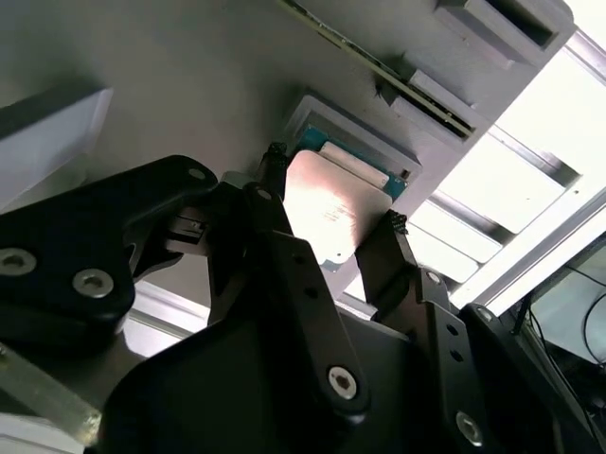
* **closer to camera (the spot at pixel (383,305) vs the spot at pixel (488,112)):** spot at pixel (383,305)
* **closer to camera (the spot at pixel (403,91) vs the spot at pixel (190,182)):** spot at pixel (190,182)
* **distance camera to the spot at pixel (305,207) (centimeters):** 14
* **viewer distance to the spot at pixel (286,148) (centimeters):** 15
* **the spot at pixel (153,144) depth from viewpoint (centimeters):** 16
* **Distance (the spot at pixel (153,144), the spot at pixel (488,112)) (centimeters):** 14
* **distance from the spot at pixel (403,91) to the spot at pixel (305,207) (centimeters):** 5
